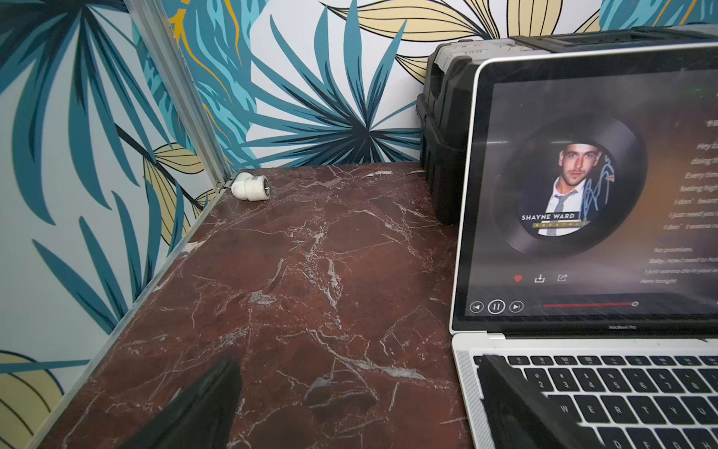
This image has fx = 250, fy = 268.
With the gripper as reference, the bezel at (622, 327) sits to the right.
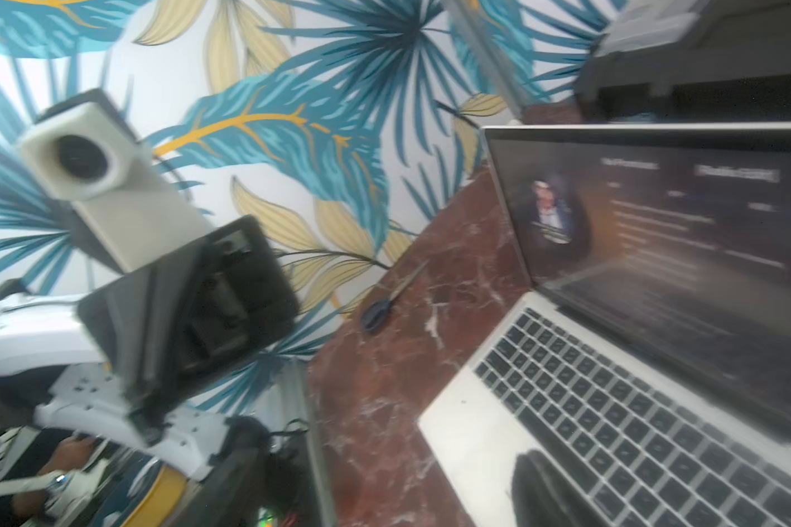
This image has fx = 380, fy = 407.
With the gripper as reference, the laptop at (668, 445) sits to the right.
